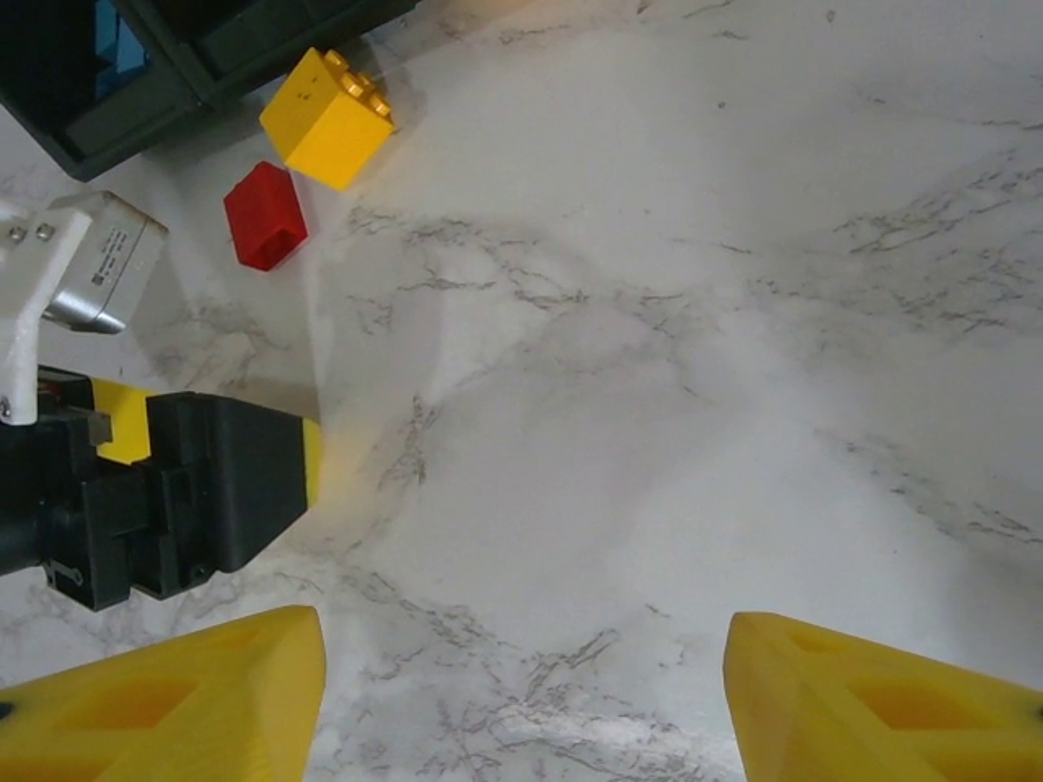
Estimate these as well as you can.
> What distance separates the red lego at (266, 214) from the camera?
Around 29 centimetres.
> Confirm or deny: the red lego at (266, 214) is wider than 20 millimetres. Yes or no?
Yes.
